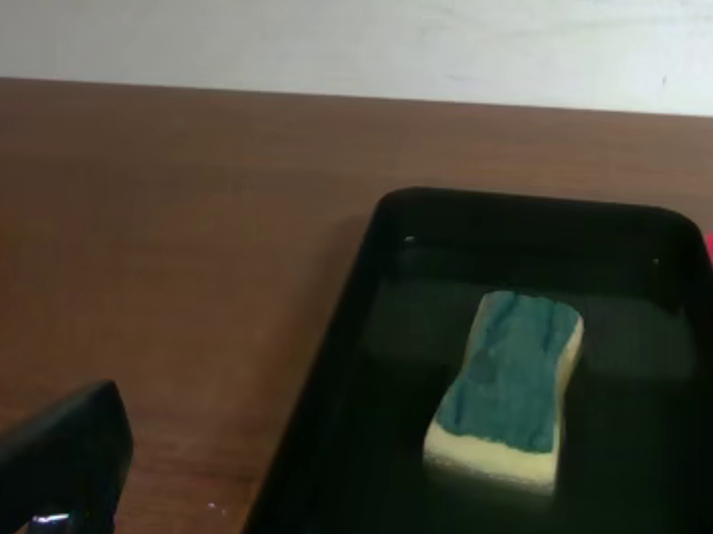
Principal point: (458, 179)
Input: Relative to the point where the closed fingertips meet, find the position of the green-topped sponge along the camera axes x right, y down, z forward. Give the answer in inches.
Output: (0.6, 2.8, 6.5)
